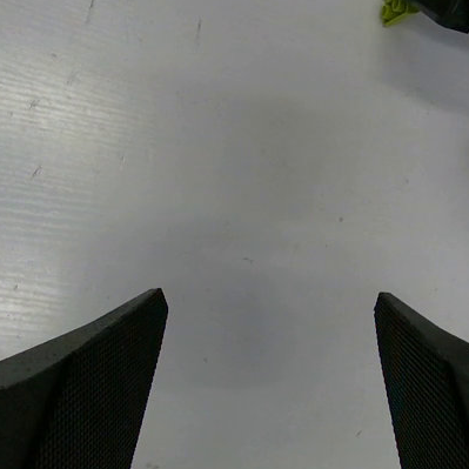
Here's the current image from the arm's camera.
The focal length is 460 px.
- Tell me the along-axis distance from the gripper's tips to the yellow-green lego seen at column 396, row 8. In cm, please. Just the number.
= 25.2
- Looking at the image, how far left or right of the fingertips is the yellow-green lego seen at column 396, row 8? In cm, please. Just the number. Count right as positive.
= 8.0
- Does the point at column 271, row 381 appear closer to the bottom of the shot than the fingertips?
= yes
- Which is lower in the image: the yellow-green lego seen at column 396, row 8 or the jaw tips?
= the jaw tips
